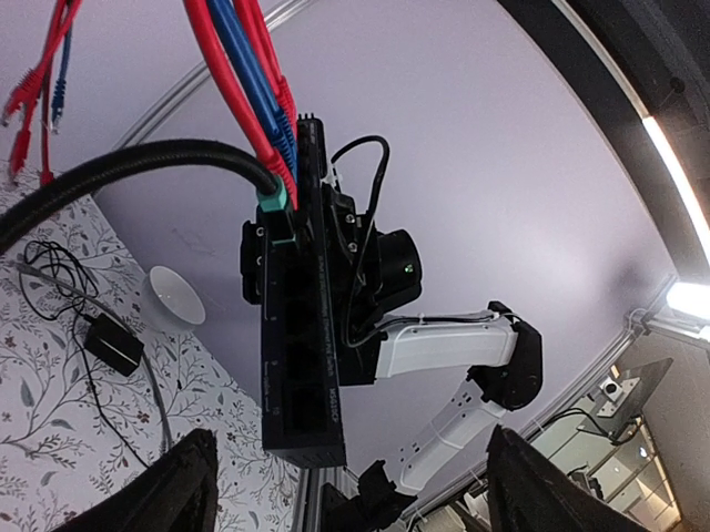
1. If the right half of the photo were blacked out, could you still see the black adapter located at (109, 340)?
yes
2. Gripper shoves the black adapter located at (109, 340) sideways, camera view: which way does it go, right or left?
left
